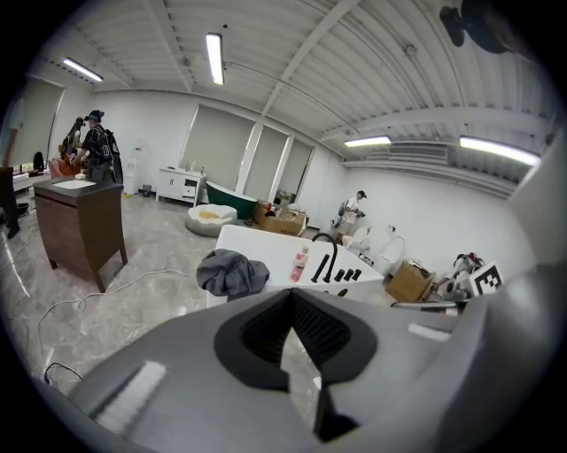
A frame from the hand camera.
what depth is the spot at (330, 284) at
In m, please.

approx. 0.780 meters

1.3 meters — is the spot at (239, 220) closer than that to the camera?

nope

